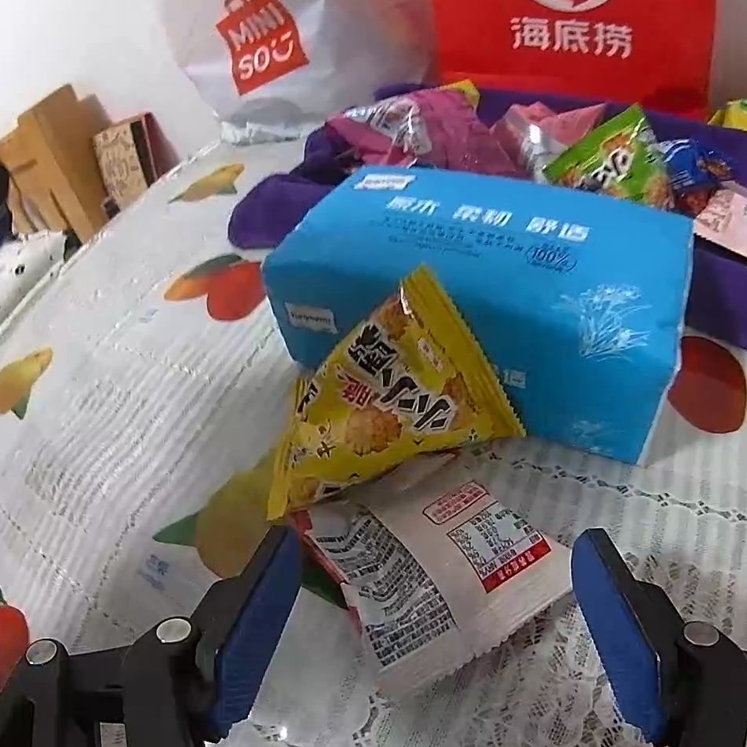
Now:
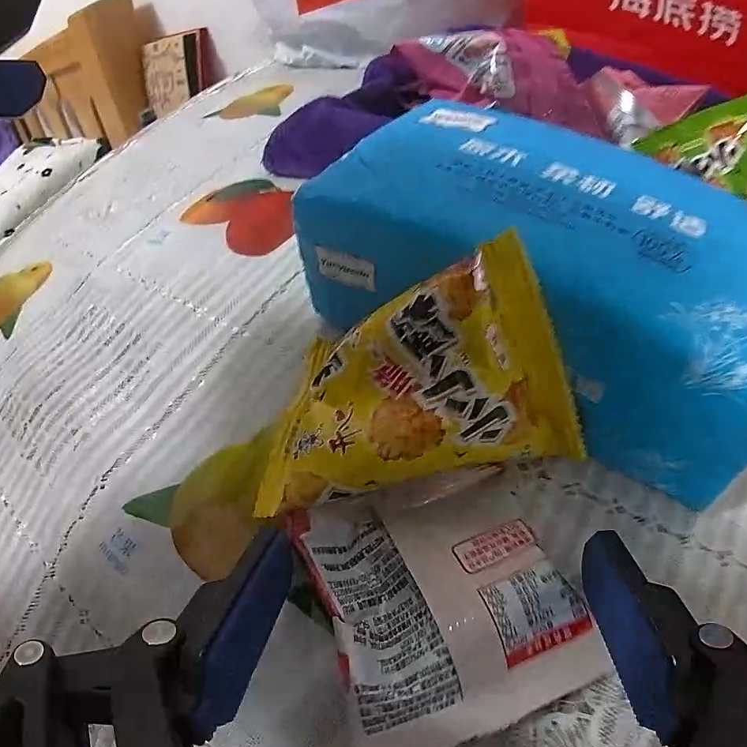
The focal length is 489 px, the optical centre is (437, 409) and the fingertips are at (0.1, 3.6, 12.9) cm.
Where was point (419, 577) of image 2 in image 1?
[403, 539]
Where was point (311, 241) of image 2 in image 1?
[281, 300]
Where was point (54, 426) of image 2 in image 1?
[81, 484]
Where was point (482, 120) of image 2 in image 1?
[403, 179]
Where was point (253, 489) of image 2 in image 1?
[263, 501]
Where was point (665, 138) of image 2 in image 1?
[569, 159]
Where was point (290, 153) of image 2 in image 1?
[252, 228]
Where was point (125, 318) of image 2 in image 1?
[130, 387]
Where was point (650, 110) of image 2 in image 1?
[555, 138]
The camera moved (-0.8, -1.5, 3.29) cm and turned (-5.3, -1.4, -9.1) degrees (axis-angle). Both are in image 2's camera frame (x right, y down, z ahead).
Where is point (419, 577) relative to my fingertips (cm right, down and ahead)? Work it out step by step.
Match in image 1: (403, 539)
Lens distortion: small
Corrected for the turn = (403, 539) rotated by (5.3, 1.4, 9.1) degrees = (399, 486)
Parallax in y = 486 - 577 = -91 px
Pixels from centre = 486 - 409 = 77 px
Depth = (focal length · move down - pixels from centre · move ahead) / parallax = (489 · (-1.5) - 77 · 3.29) / (-91) = (-733.5 - 253.33) / (-91) = -986.83 / (-91) = 10.8 cm
Right of the camera ≈ -0.4 cm
Down from the camera ≈ 3.9 cm
Offset = (right, down, depth) - fingertips = (-0.4, 3.9, 10.8) - (0.1, 3.6, 12.9) = (-0.5, 0.3, -2.1) cm
Between the fingers? yes
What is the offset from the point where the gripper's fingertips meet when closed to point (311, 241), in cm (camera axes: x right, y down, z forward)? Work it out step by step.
Match in image 1: (281, 300)
Lens distortion: too large to triangulate
Depth by eye ≈ 14.3 cm
Right of the camera ≈ -4.0 cm
Down from the camera ≈ -5.3 cm
Offset = (right, down, depth) - fingertips = (-4.0, -5.3, 14.3) - (0.1, 3.6, 12.9) = (-4.1, -8.9, 1.4) cm
Between the fingers? no
